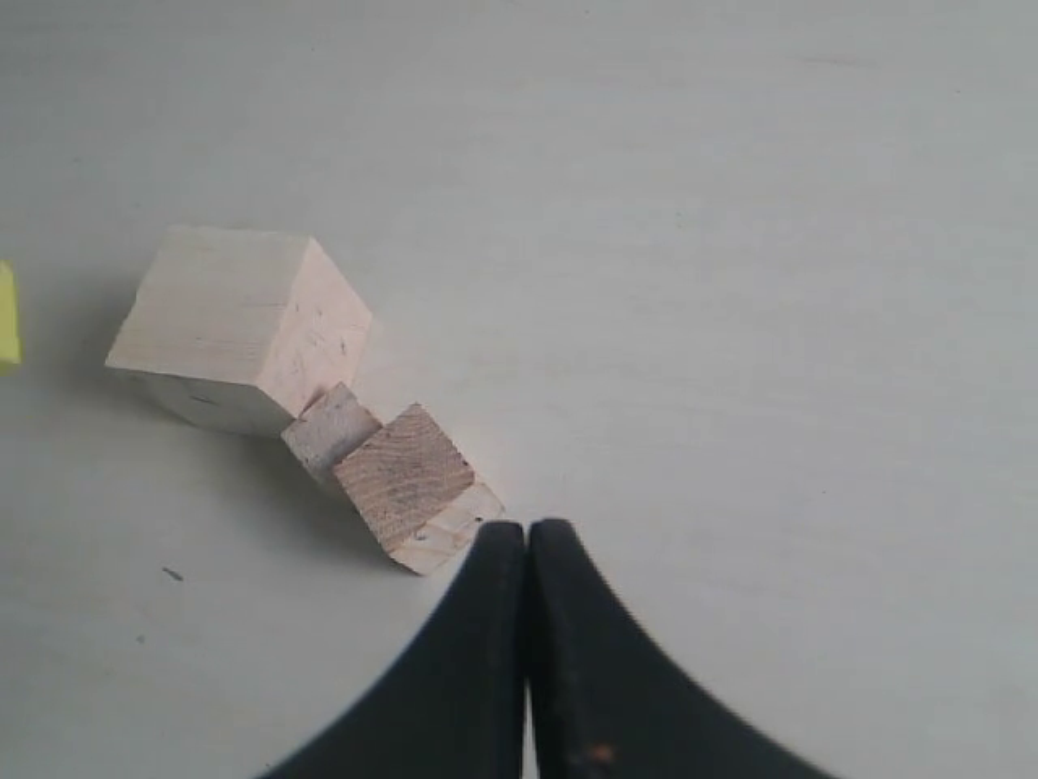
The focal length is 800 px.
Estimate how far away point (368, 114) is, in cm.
51.6
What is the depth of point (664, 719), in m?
0.07
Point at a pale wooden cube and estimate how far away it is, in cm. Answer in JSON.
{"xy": [247, 323], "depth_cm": 36.1}
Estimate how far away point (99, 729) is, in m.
0.38
